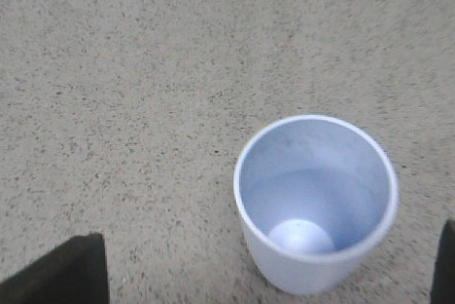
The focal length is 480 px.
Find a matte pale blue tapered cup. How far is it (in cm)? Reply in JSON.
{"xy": [316, 202], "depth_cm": 31.2}
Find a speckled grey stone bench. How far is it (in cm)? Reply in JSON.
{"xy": [153, 87], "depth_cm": 39.3}
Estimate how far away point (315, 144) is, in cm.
26.7
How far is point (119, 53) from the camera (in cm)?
41.1
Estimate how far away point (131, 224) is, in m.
0.328
